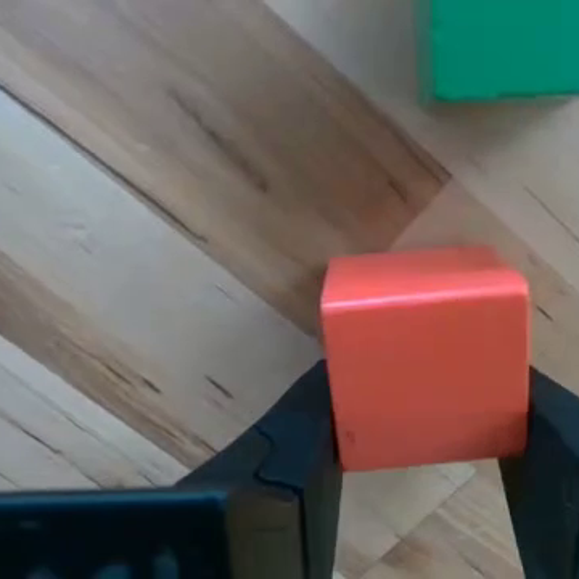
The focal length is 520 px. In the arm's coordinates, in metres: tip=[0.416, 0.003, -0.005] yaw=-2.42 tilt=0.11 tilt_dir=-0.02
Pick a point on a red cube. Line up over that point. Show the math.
Red cube: pixel (427, 354)
Spot straight below the gripper: (414, 379)
Gap right in the image ~ 0.000 m
Gap up in the image ~ 0.017 m
Image right, in the arm's axes = (cos(yaw), sin(yaw)) = (cos(-2.42), sin(-2.42)) = (-0.751, -0.661)
Image up, in the arm's axes = (-sin(yaw), cos(yaw)) = (0.661, -0.751)
Move = gap right * image right + gap up * image up = 0.000 * (-0.751, -0.661) + 0.017 * (0.661, -0.751) = (0.011, -0.013) m
Target = tip + move = (0.416, 0.003) + (0.011, -0.013) = (0.427, -0.010) m
Length of the move = sqrt(0.011**2 + (-0.013)**2) = 0.017 m
Lined up to begin with (within 0.02 m)? 0.017 < 0.02, so yes
